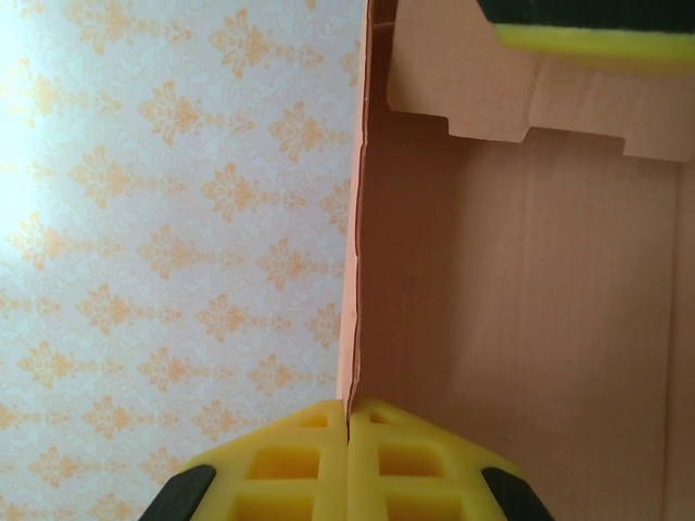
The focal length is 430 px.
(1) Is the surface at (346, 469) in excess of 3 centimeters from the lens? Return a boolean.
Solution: true
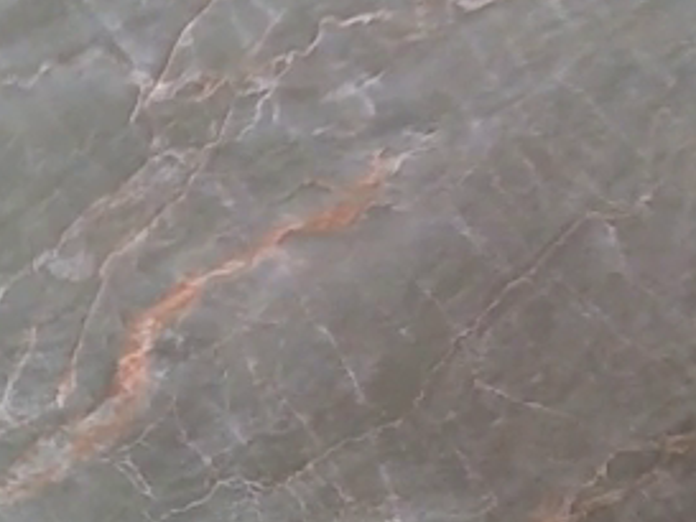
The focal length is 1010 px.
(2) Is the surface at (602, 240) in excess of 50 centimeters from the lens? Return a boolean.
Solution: false
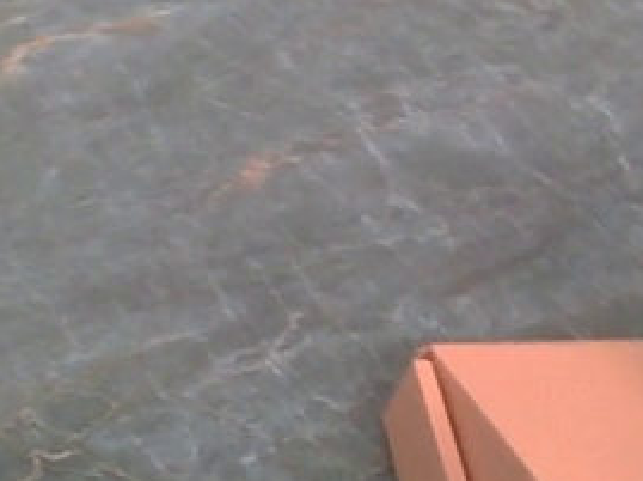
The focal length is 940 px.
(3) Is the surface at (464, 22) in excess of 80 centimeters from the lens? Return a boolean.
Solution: false
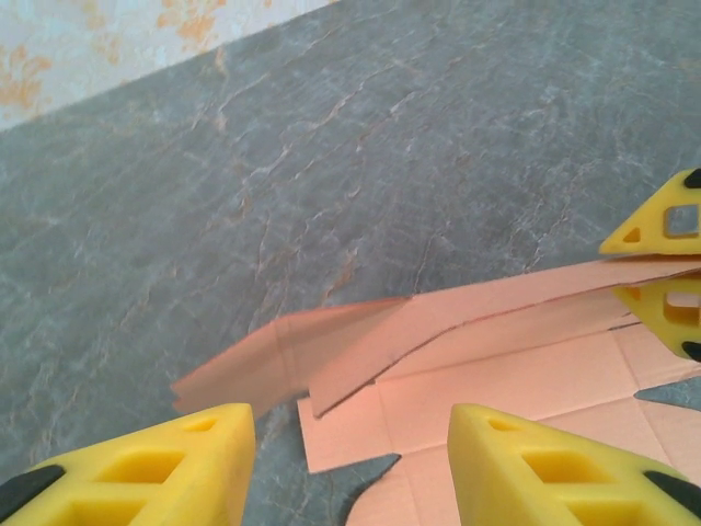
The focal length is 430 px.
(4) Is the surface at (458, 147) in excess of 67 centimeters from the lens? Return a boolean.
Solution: false
